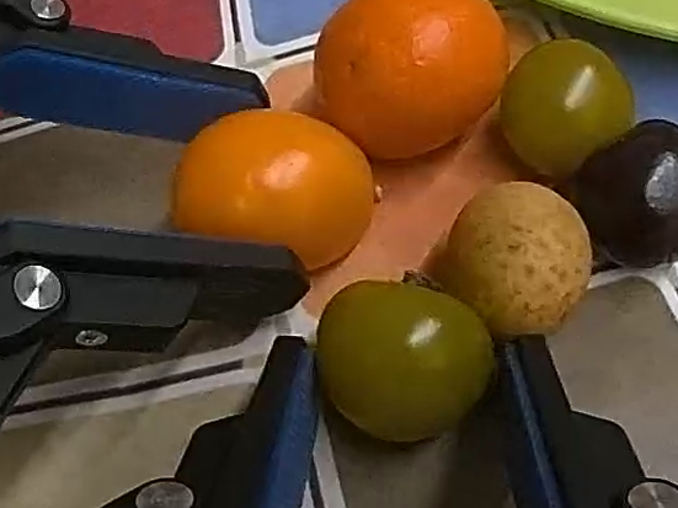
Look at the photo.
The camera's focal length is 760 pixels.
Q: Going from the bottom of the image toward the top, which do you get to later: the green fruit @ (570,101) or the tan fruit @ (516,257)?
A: The green fruit.
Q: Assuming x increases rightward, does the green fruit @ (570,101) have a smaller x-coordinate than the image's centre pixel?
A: No.
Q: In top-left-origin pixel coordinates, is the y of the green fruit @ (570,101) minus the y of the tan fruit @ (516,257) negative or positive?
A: Negative.
